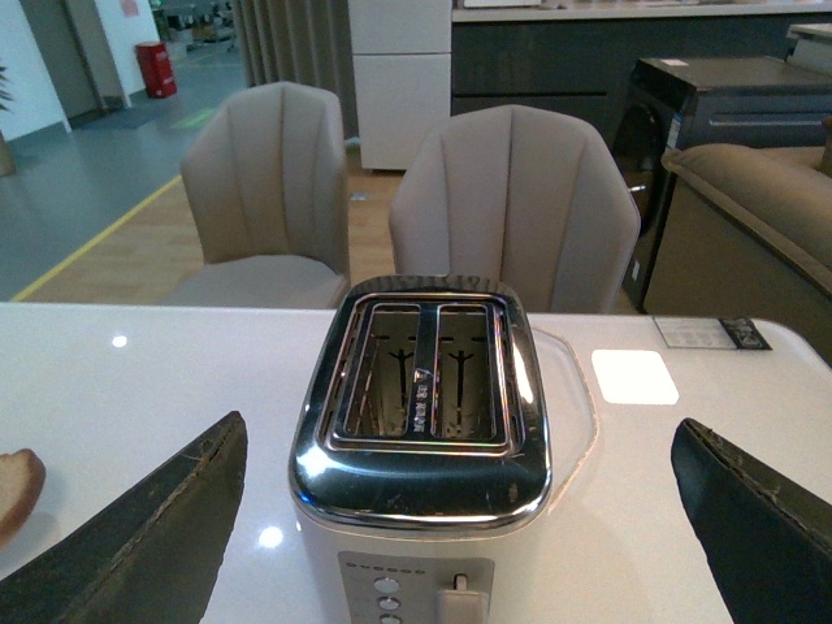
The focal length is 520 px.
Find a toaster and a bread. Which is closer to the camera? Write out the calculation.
Toaster: at (420, 462), depth ≈ 29.0 cm
Bread: at (21, 468), depth ≈ 45.1 cm
Comparison: 29.0 < 45.1
Closer: toaster
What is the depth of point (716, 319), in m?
0.73
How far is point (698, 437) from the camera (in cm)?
9.2
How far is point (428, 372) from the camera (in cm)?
35.3
